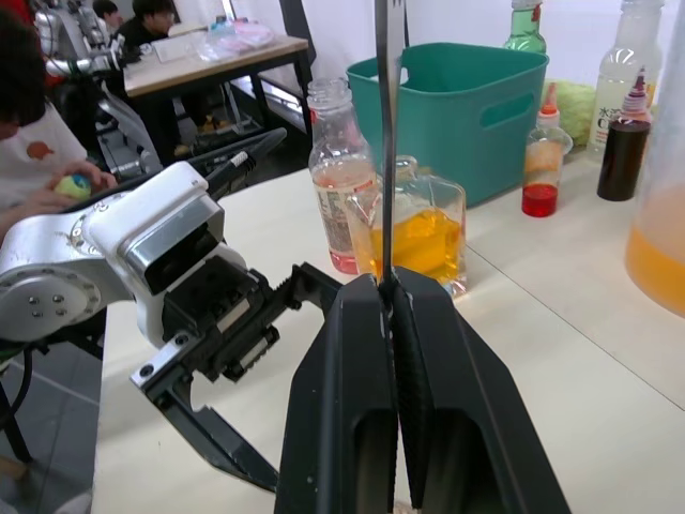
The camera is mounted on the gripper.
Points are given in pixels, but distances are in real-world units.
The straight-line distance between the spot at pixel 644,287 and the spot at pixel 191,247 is 38 centimetres.
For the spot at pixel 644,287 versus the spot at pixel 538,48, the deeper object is the spot at pixel 538,48.
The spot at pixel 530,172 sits 48 centimetres from the camera.
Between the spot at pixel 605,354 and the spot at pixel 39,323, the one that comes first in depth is the spot at pixel 39,323.
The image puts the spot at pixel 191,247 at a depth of 18 centimetres.
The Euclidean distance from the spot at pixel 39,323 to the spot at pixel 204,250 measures 12 centimetres.
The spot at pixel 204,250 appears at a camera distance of 19 centimetres.
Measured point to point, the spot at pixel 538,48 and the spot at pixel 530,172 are 25 centimetres apart.
